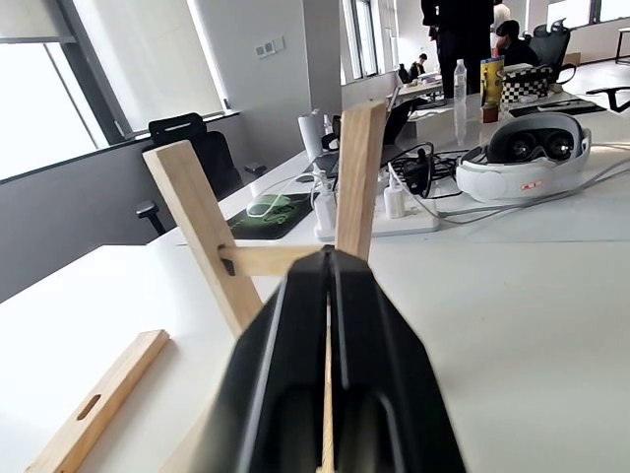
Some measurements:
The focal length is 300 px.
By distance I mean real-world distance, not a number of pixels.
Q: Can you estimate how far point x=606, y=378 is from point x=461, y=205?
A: 0.374 m.
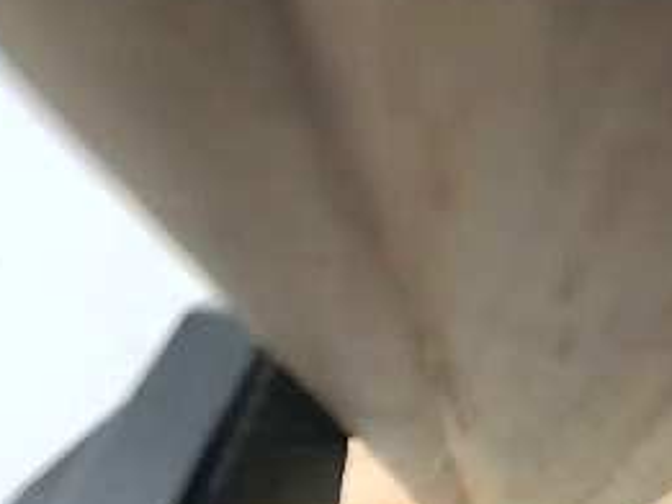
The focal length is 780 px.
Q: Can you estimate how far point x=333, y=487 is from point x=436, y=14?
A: 0.056 m.
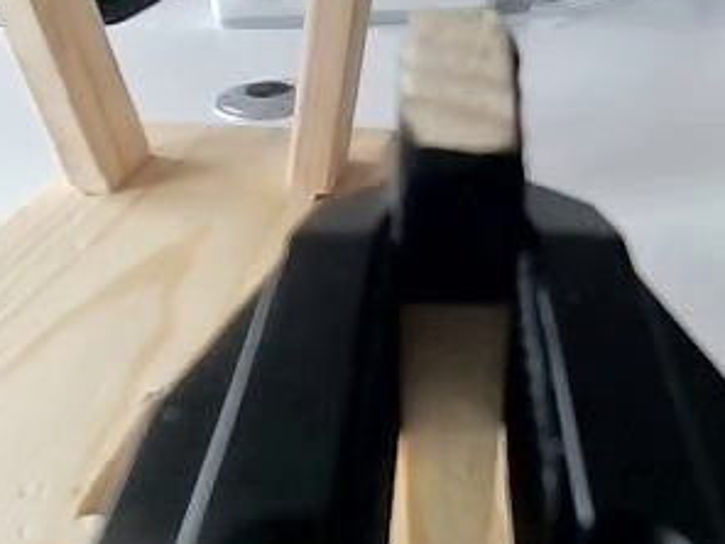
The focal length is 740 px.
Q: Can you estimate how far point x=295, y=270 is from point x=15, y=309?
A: 0.209 m.
